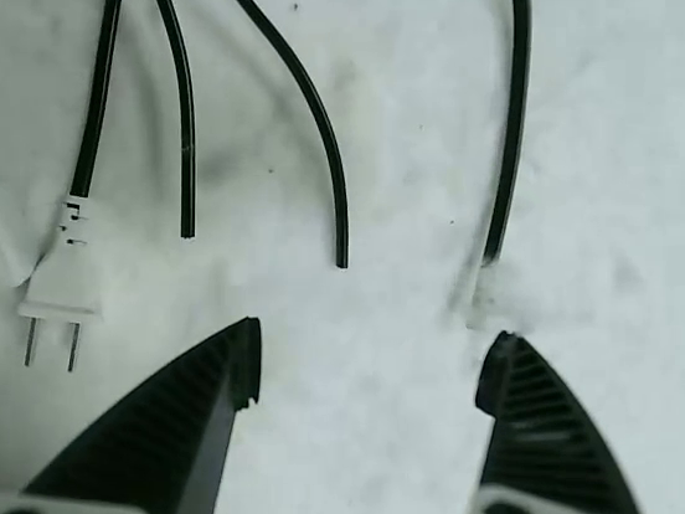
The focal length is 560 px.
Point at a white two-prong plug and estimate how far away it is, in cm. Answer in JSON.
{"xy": [62, 293], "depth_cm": 18.1}
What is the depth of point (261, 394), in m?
0.19
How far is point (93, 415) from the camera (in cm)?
18.5
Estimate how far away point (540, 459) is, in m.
0.09
